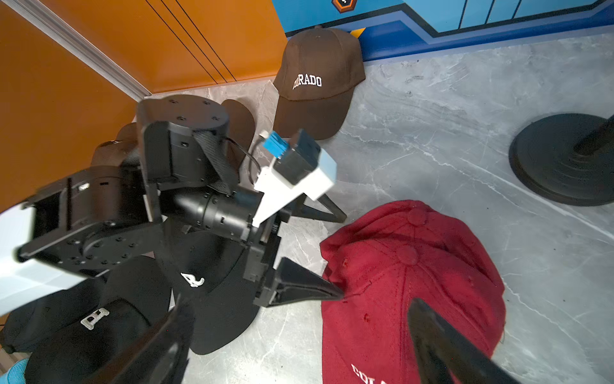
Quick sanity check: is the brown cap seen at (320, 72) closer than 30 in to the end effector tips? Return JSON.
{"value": true}
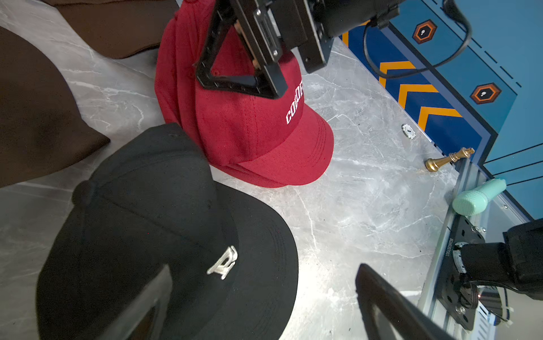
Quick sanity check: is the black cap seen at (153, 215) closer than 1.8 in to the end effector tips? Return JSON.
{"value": false}
